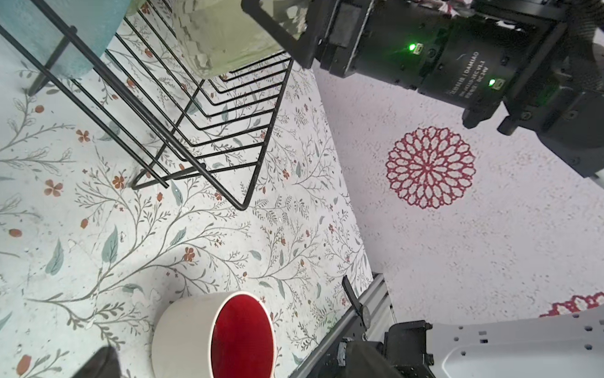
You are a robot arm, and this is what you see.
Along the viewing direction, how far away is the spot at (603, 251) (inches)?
I'd estimate 25.6 inches.

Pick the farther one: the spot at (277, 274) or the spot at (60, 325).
That would be the spot at (277, 274).

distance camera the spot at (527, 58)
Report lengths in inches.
I'd estimate 9.7 inches.

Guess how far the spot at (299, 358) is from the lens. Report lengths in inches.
About 17.5 inches from the camera.

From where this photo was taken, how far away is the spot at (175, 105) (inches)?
13.9 inches, roughly.

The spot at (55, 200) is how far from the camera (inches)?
Close to 8.5 inches.

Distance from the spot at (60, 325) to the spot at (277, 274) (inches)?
I'd say 11.3 inches.

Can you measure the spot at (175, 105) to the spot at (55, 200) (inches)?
They're about 7.1 inches apart.

